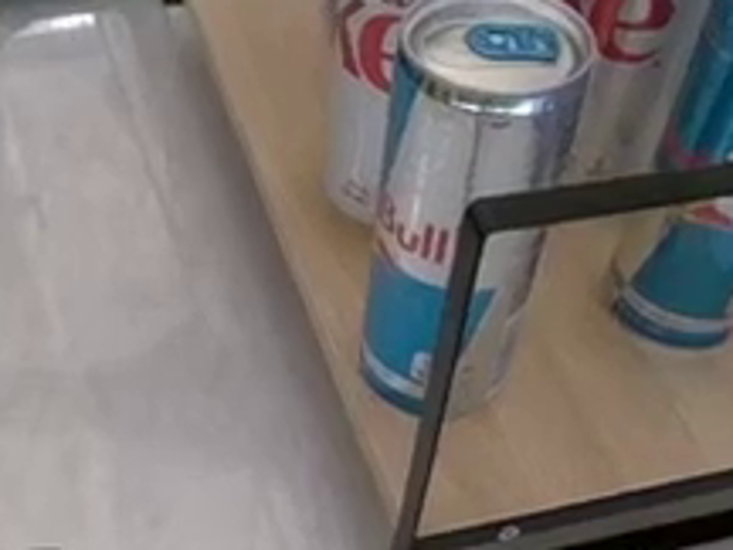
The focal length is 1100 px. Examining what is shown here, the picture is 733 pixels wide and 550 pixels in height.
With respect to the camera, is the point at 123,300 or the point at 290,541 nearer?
the point at 290,541

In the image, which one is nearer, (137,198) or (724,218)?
(724,218)

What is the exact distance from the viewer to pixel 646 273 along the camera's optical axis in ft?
1.32

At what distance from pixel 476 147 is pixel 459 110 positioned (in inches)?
0.45

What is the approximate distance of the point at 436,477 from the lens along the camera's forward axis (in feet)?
1.19

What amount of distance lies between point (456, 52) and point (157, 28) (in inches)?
14.07

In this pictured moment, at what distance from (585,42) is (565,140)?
27mm

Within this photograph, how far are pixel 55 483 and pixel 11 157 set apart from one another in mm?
197

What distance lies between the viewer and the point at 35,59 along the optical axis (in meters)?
0.59

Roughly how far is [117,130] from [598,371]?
28.0 cm

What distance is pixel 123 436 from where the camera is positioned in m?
0.42

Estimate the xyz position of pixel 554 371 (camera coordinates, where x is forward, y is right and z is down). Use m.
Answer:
(0.398, 0.066, 0.035)

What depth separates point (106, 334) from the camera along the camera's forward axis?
456 mm

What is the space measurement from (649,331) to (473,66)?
0.15 m

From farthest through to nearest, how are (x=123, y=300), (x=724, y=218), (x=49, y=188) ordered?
1. (x=49, y=188)
2. (x=123, y=300)
3. (x=724, y=218)

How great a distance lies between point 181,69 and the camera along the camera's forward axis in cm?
59.7

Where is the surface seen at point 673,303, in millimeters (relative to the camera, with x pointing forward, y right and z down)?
(400, 106, 11)

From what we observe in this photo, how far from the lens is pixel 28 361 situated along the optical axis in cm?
44.1

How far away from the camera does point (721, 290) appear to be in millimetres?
394

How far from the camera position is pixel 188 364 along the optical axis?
448mm

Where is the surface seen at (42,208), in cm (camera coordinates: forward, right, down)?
(50.8, -15.2, -3.1)

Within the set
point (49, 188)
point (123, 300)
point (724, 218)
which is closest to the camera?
point (724, 218)
